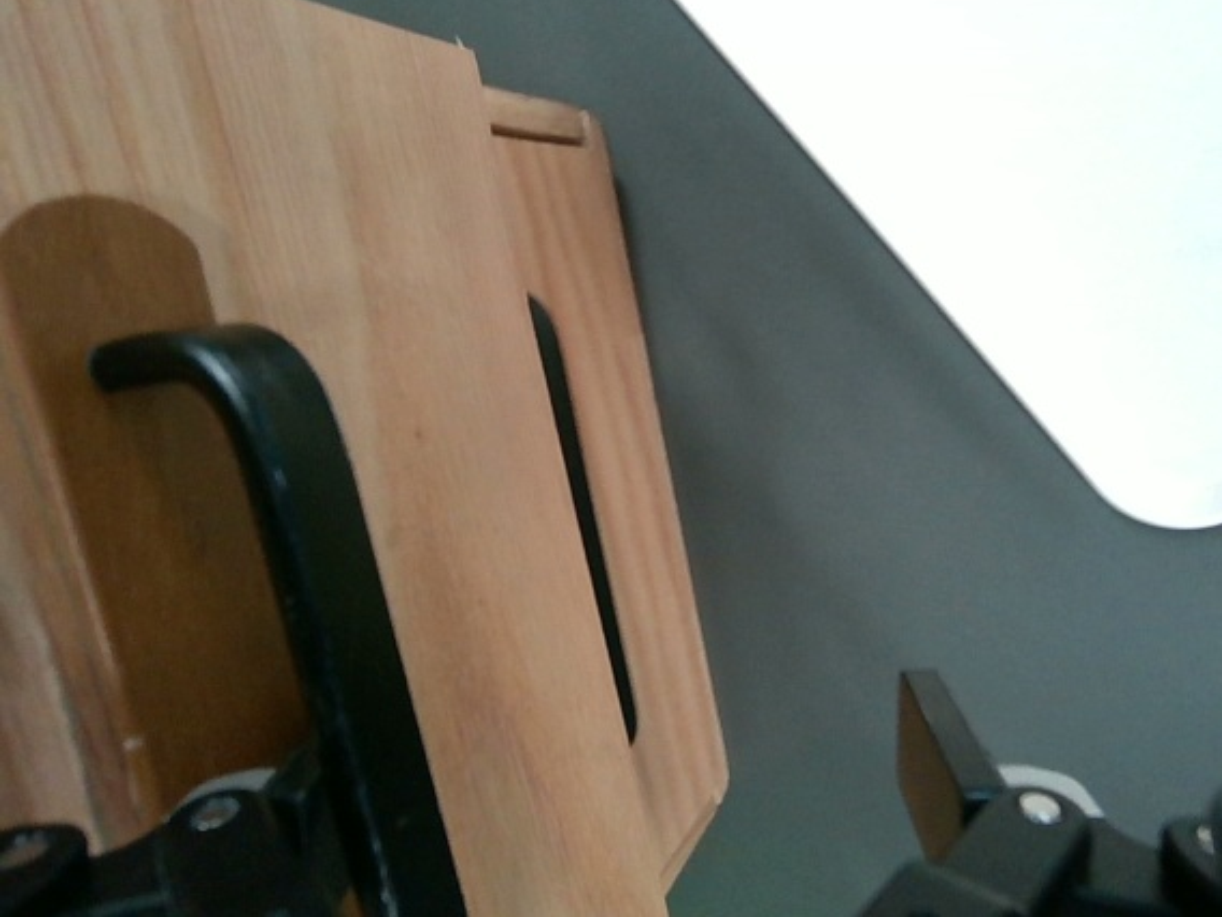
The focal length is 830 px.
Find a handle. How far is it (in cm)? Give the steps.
Pixel: (270, 401)
Edges: (182, 332), (453, 863)
Span in pixels = √((453 - 182)² + (863 - 332)²) = 596 px
Actual span ≈ 9.2 cm
Distance = focal length · actual span / span in pixels = 830 · 9.2 / 596 = 12.8 cm
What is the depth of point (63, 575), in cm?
12.3
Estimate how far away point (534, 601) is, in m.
0.219
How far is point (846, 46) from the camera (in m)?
0.335
